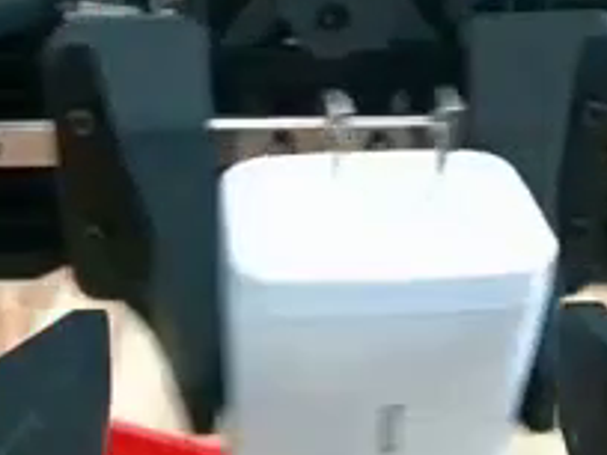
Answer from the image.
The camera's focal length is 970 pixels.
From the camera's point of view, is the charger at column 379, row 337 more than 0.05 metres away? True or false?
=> true
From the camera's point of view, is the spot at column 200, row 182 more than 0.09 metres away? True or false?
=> true
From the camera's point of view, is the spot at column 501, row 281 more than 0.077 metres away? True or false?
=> true
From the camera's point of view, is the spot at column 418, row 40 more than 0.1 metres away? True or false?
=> true
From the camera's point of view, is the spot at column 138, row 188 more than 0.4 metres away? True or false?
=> false
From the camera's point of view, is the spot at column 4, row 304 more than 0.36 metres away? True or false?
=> true
